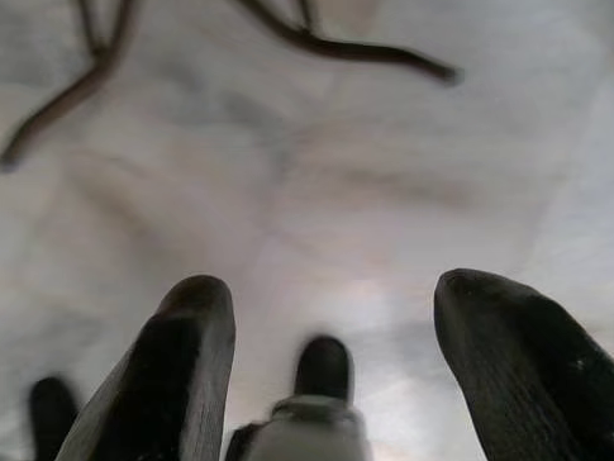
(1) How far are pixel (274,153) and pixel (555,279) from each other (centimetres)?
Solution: approx. 39.5 centimeters
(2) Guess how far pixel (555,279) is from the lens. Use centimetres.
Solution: approx. 65.4 centimeters
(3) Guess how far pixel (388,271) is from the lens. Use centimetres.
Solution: approx. 65.3 centimeters
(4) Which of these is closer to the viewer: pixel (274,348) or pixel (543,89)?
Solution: pixel (274,348)
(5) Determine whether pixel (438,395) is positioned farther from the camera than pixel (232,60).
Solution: no
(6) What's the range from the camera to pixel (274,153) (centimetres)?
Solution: approx. 69.8 centimeters
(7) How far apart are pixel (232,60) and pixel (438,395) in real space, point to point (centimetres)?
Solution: approx. 53.5 centimeters
